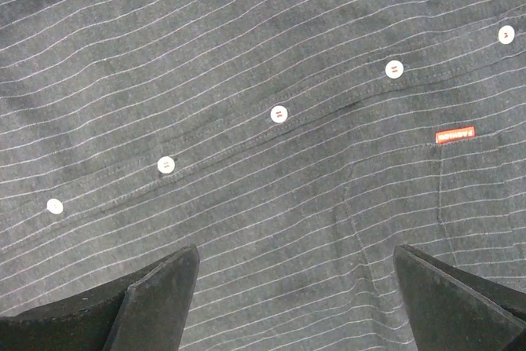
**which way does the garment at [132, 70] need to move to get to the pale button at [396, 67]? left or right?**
Right.

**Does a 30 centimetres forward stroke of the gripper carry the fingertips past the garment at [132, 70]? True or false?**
True.

